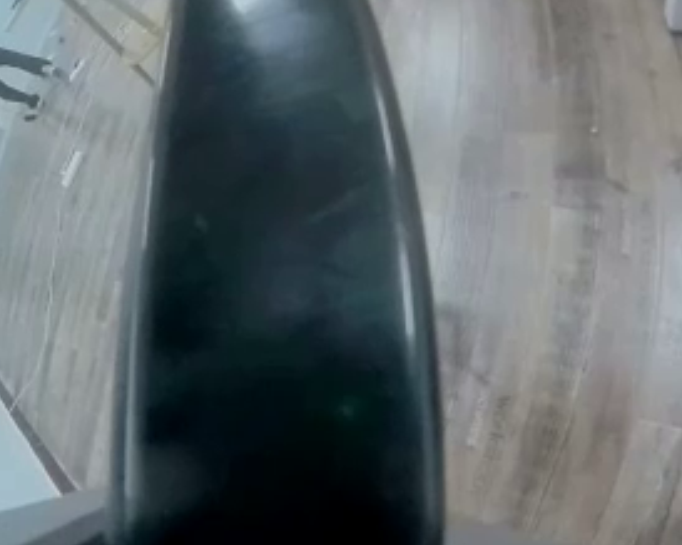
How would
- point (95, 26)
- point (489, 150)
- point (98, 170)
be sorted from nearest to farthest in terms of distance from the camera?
point (489, 150)
point (95, 26)
point (98, 170)

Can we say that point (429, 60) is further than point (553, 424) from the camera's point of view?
Yes

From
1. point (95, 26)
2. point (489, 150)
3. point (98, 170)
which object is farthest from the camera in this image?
point (98, 170)

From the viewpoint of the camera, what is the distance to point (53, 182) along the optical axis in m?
1.91

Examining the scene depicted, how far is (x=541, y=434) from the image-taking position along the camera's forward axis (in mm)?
606

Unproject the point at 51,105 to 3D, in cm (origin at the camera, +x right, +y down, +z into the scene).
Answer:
(-233.2, -149.1, 239.6)

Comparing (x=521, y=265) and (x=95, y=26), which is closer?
(x=521, y=265)

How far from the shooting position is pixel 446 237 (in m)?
0.76

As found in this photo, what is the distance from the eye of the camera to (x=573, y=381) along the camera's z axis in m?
0.60

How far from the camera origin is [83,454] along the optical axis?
1.14 m

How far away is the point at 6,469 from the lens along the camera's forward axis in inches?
39.57

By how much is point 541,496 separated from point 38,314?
224.0 cm

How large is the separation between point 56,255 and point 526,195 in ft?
6.85

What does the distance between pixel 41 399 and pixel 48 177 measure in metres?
1.52

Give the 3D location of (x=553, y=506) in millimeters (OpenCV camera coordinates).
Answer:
(381, 376, 563)

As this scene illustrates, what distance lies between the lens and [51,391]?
1.36 meters

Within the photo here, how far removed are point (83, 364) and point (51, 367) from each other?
363mm

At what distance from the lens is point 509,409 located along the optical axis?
64.1 cm

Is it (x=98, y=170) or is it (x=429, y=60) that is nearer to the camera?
(x=429, y=60)

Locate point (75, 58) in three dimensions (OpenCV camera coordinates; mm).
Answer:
(-2031, -1835, 2330)

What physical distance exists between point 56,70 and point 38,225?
1941 millimetres

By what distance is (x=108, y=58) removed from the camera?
190.8 cm

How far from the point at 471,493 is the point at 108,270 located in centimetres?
143.0
